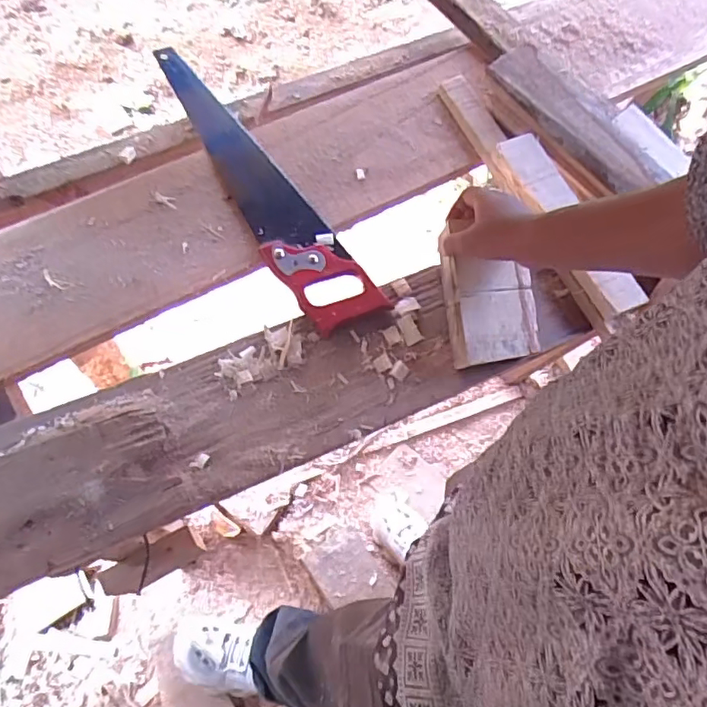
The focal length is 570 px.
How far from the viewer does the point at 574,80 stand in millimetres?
813

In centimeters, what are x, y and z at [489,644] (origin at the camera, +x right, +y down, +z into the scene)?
(8.2, 17.6, 34.2)

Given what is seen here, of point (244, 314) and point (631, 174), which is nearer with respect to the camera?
point (631, 174)

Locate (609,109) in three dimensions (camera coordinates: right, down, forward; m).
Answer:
(0.354, -0.338, 0.783)

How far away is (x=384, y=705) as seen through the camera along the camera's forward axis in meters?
0.502

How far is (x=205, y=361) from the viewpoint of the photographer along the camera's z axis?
2.065 ft

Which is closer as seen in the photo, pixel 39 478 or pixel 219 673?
pixel 39 478

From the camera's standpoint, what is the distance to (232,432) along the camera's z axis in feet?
1.994

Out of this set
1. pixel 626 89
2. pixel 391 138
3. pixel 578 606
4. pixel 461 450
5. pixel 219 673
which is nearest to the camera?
pixel 578 606

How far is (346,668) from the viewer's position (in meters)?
0.582

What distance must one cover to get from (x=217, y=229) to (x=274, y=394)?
220 millimetres

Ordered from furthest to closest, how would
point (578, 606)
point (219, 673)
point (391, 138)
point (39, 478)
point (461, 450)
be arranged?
point (461, 450) → point (219, 673) → point (391, 138) → point (39, 478) → point (578, 606)

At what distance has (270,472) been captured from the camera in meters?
0.600

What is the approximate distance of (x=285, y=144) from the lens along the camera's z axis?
0.739m

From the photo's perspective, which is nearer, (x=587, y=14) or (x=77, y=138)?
(x=587, y=14)

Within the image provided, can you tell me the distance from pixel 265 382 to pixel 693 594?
490 mm

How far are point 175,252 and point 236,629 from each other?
2.469 feet

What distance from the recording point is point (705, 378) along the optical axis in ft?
0.835

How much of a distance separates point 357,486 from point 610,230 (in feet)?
3.001

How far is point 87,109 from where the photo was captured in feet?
8.123

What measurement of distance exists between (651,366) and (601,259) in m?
0.233

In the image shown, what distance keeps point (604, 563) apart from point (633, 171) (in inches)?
24.66

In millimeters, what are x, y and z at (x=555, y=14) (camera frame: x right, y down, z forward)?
(317, -534, 891)
